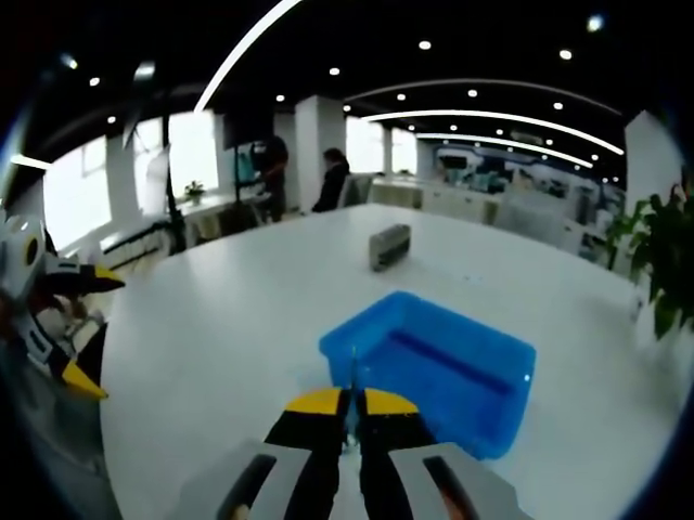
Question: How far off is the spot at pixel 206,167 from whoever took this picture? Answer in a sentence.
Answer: As far as I can tell, the spot at pixel 206,167 is 3.32 m from the camera.

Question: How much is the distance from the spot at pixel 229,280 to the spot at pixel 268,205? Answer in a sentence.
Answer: Going straight from the spot at pixel 229,280 to the spot at pixel 268,205 covers 2.04 m.

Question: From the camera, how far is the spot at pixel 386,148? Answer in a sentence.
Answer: The spot at pixel 386,148 lies at roughly 5.22 m from the camera.

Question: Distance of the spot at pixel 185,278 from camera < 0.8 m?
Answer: yes

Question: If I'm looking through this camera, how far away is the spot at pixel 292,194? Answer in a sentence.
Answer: In this image, the depth of the spot at pixel 292,194 is roughly 4.47 m.

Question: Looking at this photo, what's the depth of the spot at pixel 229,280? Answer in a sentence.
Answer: From where the picture was taken, the spot at pixel 229,280 is about 0.40 m away.

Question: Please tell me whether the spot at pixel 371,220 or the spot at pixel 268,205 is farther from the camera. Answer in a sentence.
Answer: When the spot at pixel 371,220 and the spot at pixel 268,205 are compared by camera distance, the farther is the spot at pixel 268,205.

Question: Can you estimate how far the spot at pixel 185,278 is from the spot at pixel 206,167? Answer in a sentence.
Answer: The spot at pixel 206,167 and the spot at pixel 185,278 sit about 4.26 m from each other.

